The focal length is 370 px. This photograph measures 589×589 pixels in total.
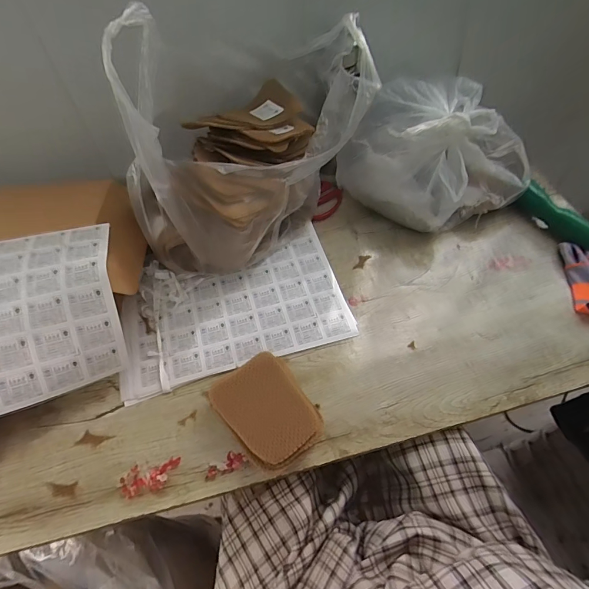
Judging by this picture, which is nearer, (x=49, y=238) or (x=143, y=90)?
(x=143, y=90)

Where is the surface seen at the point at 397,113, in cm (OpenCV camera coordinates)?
(17.4, -30.8, 62.7)

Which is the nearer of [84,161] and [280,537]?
[280,537]

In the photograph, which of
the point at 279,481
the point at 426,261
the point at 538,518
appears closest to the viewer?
the point at 279,481

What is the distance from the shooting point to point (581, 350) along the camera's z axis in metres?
0.532

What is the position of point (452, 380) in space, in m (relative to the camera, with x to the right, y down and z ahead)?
(0.220, 0.120, 0.513)

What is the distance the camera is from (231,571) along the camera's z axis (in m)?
0.425

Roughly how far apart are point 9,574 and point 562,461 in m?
0.997

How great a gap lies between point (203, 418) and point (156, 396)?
0.075 metres

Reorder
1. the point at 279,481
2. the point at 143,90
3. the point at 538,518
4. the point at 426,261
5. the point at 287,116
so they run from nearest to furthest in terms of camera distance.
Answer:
the point at 143,90 → the point at 279,481 → the point at 287,116 → the point at 426,261 → the point at 538,518

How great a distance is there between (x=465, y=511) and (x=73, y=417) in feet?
1.674

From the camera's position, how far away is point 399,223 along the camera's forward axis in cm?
65.6

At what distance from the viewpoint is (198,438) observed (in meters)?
0.476

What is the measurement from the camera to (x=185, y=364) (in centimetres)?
52.9

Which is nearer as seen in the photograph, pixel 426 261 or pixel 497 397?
pixel 497 397

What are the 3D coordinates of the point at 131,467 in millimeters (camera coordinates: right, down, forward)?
(-202, 214, 456)

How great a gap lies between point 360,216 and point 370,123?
0.161m

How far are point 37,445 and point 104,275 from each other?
0.235 meters

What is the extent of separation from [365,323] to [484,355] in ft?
0.570

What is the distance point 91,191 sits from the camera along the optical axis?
0.702 m

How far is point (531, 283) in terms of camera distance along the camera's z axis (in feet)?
1.974

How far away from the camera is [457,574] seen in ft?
0.968

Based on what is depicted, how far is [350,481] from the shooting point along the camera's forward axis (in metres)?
0.500
